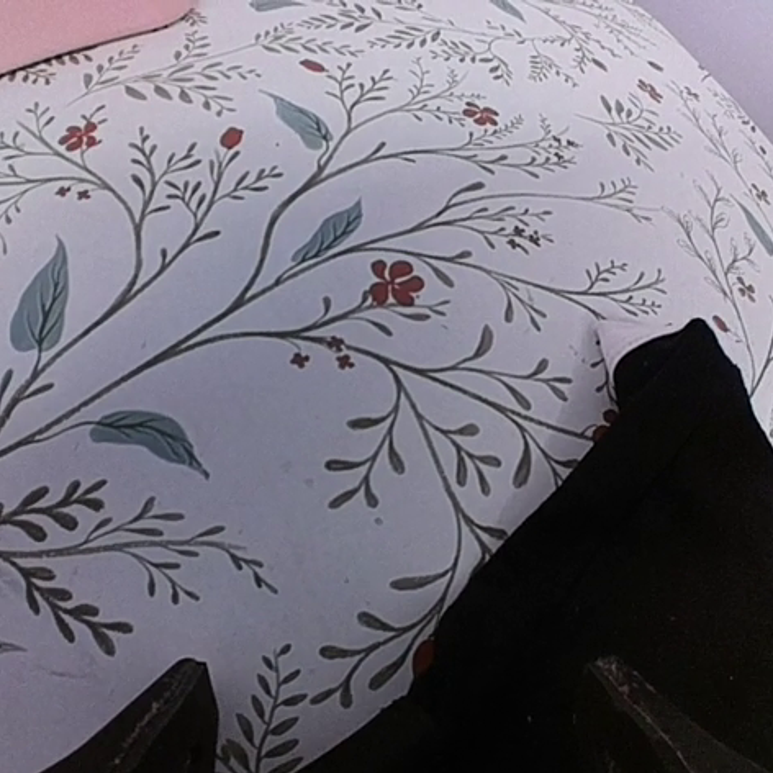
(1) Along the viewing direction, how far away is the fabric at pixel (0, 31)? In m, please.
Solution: 0.124 metres, roughly.
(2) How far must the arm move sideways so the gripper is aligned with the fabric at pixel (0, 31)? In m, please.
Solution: Something like 0.122 metres to the left.
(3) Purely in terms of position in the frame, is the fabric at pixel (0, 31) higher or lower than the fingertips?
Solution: The fabric at pixel (0, 31) is higher in the frame.
